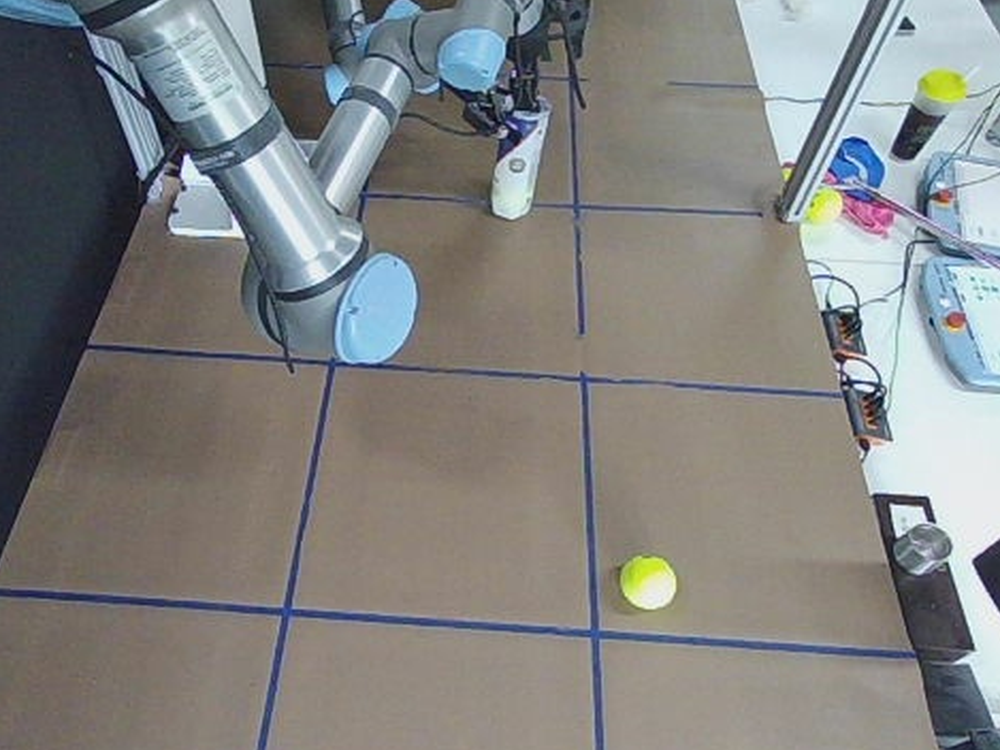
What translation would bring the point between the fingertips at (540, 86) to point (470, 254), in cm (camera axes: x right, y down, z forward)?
-10.4, 23.6, 15.9
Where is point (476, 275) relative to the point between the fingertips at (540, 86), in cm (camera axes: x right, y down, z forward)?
-9.4, 27.9, 12.7
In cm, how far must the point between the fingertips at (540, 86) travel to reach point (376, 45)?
32.2
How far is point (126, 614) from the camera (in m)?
1.020
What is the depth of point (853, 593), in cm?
103.6
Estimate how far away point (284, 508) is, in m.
1.109
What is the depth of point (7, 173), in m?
1.148
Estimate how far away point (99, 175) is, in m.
1.470
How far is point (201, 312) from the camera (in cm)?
131.4
